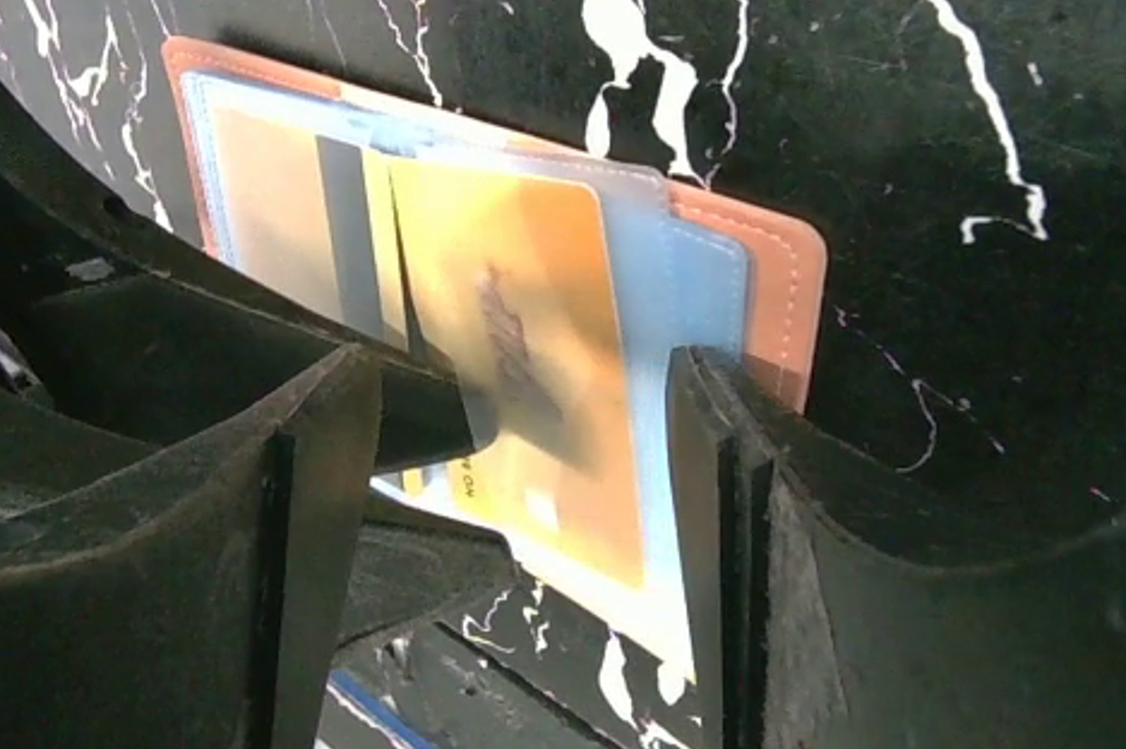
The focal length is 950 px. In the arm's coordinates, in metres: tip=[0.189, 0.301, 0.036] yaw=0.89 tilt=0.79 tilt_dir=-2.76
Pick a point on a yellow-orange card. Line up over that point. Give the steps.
Yellow-orange card: pixel (505, 258)
Where the gripper would land: (589, 318)
Gap right in the picture ≈ -0.019 m
Gap up in the picture ≈ 0.006 m
Picture right, in the arm's axes = (cos(yaw), sin(yaw)) = (cos(0.89), sin(0.89)) = (0.629, 0.777)
Picture up, in the arm's axes = (-sin(yaw), cos(yaw)) = (-0.777, 0.629)
Move = gap right * picture right + gap up * picture up = -0.019 * (0.629, 0.777) + 0.006 * (-0.777, 0.629) = (-0.017, -0.011) m
Goal = tip + move = (0.189, 0.301) + (-0.017, -0.011) = (0.172, 0.290) m
Length of the move = sqrt((-0.017)^2 + (-0.011)^2) = 0.02025 m
Already lined up (within 0.02 m)? 0.02025 >= 0.02, so no
